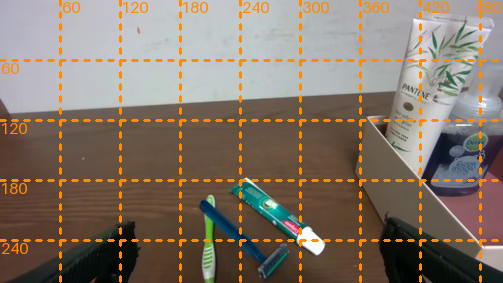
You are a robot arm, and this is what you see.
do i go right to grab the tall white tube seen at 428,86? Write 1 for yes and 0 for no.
1
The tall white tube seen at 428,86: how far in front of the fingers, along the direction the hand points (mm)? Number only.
166
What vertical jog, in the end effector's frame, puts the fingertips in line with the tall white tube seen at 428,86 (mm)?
14 up
